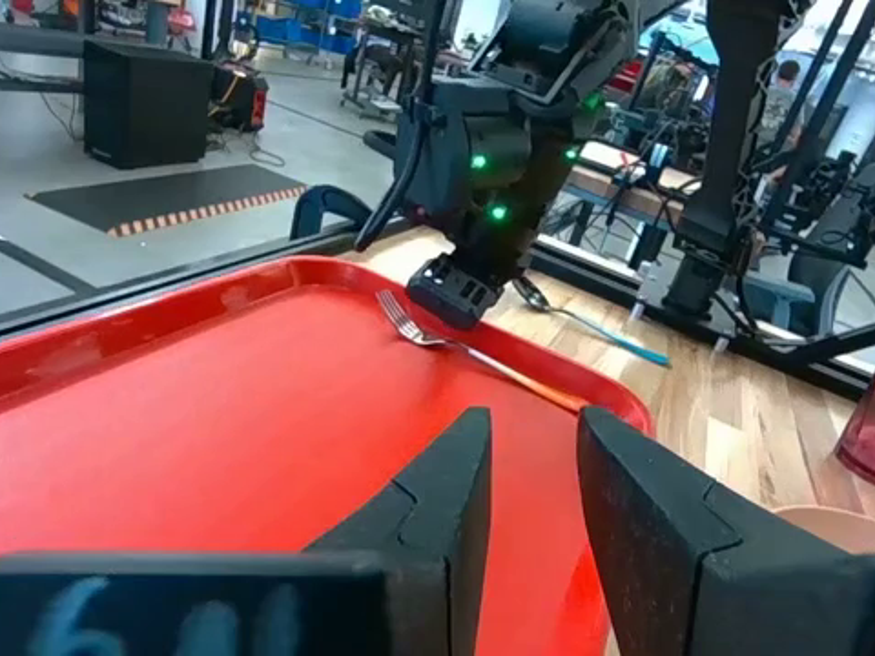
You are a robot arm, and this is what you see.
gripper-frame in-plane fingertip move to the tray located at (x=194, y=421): Left by 7.2 inches, down by 4.4 inches.
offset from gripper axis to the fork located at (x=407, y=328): Left by 3.2 inches, down by 4.7 inches.
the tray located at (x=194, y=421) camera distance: 13.7 inches.
